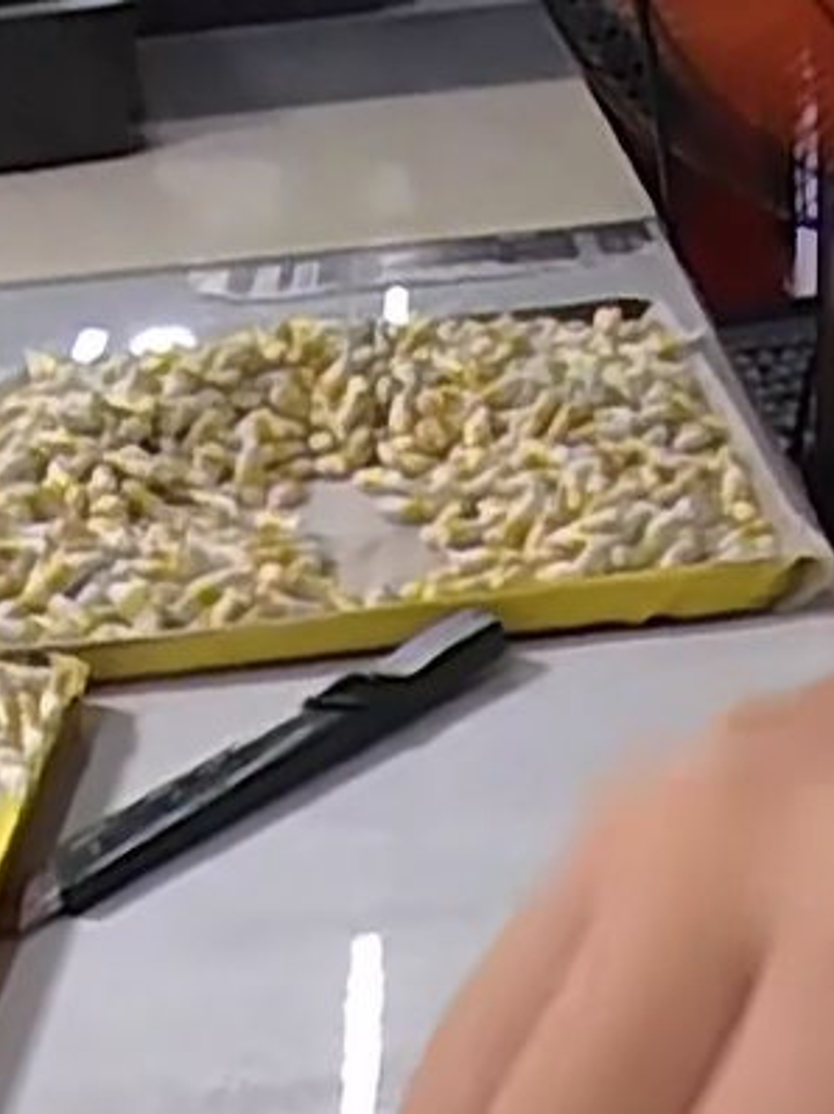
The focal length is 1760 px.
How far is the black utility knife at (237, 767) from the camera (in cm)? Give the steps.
Edge pixels: (19, 908), (504, 626)
Physical span across the view ≈ 11.6 cm
Span in pixels = √((504 - 19)² + (908 - 626)²) = 561 px
Distance from the camera = focal length × physical span / span in pixels = 1760 × 11.6 / 561 = 36.4 cm
